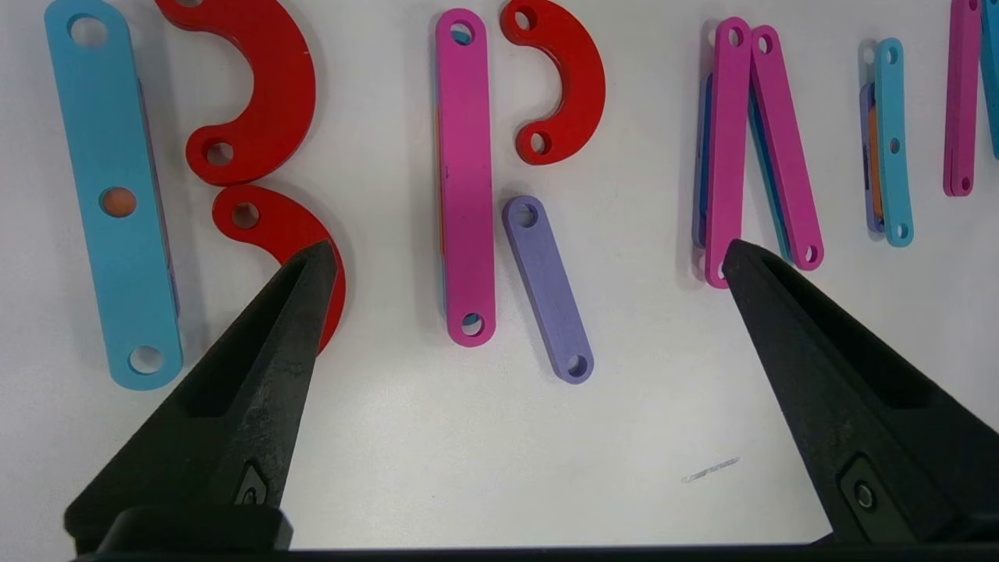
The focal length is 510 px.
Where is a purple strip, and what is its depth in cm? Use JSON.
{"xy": [546, 289], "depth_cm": 21.8}
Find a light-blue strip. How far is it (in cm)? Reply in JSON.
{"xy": [118, 195], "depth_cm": 15.7}
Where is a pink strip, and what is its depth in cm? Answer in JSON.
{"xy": [465, 179], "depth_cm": 19.7}
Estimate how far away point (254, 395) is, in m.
0.075
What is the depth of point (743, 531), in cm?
28.1
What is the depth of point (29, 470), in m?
0.161
